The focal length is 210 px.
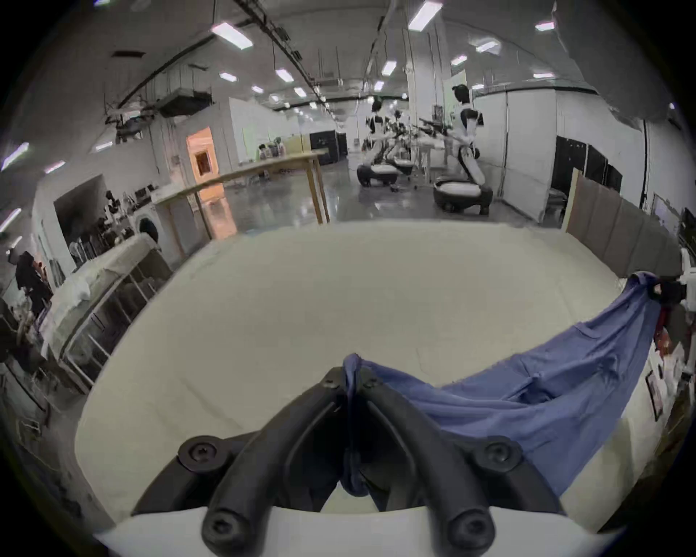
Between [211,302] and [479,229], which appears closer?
[211,302]

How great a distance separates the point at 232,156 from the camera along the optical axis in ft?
16.580

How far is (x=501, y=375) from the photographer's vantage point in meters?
0.271

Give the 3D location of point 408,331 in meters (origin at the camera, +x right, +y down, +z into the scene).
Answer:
(0.119, 0.103, 0.388)

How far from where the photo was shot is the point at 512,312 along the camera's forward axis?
38.3 cm

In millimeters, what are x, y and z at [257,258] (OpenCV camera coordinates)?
(-326, -73, 688)

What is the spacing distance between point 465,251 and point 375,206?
211.7 cm

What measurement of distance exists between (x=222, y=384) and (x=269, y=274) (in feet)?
1.177

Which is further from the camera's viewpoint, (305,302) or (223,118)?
(223,118)

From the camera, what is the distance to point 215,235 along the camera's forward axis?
8.164ft

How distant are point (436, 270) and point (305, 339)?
389 mm

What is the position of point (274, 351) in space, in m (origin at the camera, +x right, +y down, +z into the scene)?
(-0.146, 0.143, 0.374)

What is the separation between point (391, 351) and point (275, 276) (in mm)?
398

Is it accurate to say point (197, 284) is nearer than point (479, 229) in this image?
Yes

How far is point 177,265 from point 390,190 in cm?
322.2

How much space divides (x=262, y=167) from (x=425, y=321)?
1551 mm

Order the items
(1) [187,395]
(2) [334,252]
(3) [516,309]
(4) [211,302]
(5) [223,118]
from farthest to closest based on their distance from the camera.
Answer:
(5) [223,118] → (2) [334,252] → (4) [211,302] → (3) [516,309] → (1) [187,395]

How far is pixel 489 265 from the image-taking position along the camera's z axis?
53.8 cm

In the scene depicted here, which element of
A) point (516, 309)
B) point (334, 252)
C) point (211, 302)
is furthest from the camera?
point (334, 252)

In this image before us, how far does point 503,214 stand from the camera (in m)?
2.147

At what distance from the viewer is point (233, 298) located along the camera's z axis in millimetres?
518

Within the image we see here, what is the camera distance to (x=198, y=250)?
6.716 feet

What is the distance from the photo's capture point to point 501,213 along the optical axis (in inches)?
85.57
